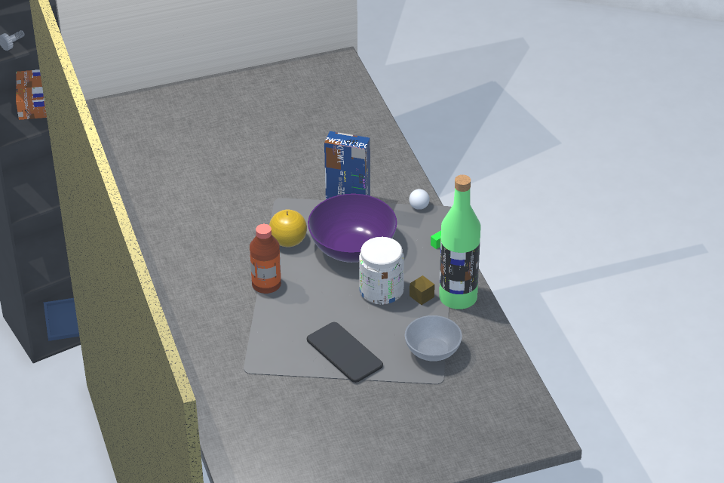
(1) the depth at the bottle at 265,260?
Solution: ~367 centimeters
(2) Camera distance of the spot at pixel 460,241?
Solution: ~357 centimeters
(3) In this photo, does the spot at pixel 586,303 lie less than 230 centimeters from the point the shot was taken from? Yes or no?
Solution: No
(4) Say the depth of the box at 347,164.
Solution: ~381 centimeters
